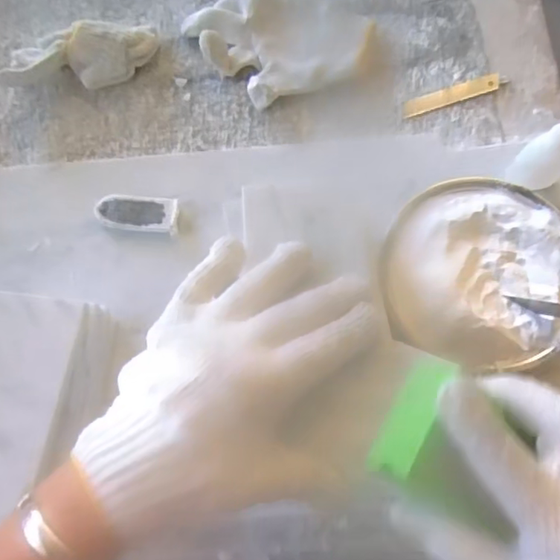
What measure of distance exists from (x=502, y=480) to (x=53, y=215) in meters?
0.416

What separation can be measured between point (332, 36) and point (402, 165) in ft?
0.499

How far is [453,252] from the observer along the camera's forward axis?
1.331ft

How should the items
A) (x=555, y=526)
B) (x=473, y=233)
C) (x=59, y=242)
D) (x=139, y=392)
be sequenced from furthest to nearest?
(x=59, y=242) > (x=473, y=233) > (x=139, y=392) > (x=555, y=526)

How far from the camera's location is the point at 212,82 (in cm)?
54.0

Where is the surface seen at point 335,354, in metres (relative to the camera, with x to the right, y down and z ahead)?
(0.029, 0.038, 0.292)

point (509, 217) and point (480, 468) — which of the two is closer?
point (480, 468)

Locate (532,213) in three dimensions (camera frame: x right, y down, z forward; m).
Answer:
(0.192, -0.051, 0.415)

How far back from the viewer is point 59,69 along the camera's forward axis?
0.555 meters

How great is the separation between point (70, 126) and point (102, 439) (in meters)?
0.368

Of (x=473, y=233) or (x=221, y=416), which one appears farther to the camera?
(x=473, y=233)

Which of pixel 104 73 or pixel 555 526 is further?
pixel 104 73

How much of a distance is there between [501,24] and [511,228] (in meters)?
0.247

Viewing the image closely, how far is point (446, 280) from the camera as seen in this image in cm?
39.6

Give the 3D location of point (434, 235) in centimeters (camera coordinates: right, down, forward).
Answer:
(11.6, -3.3, 41.3)

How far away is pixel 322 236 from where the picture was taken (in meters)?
0.352

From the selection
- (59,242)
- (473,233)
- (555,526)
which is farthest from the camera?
(59,242)

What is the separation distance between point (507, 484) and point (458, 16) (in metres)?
0.465

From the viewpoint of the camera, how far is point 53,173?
1.709 feet

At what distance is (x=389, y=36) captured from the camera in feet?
1.739

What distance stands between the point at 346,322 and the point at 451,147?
0.265 metres

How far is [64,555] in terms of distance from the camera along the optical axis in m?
0.262

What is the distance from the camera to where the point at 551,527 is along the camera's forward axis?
0.241 m
